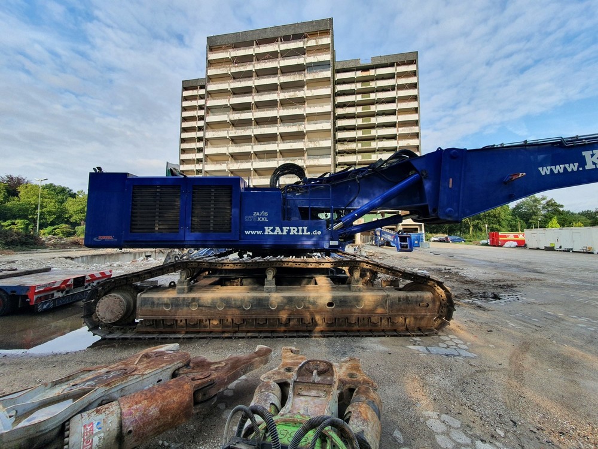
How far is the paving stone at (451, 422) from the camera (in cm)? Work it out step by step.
Edge pixels: (440, 415), (460, 426)
Actual size: about 21.0 cm
Size in pixels = sqrt((460 - 440)^2 + (426 - 415)^2) = 23 px
Focal length: about 270 px
Distance = focal length * actual size / size in pixels = 270 * 21.0 / 23 = 246.5 cm
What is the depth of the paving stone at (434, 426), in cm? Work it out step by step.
Edge pixels: (427, 419), (444, 432)
Actual size: about 19.1 cm
Size in pixels = sqrt((444 - 427)^2 + (432 - 419)^2) = 21 px
Distance = focal length * actual size / size in pixels = 270 * 19.1 / 21 = 245.6 cm
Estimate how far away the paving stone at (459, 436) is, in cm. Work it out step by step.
Edge pixels: (450, 430), (470, 444)
Actual size: about 20.3 cm
Size in pixels = sqrt((470 - 450)^2 + (444 - 430)^2) = 24 px
Distance = focal length * actual size / size in pixels = 270 * 20.3 / 24 = 228.4 cm
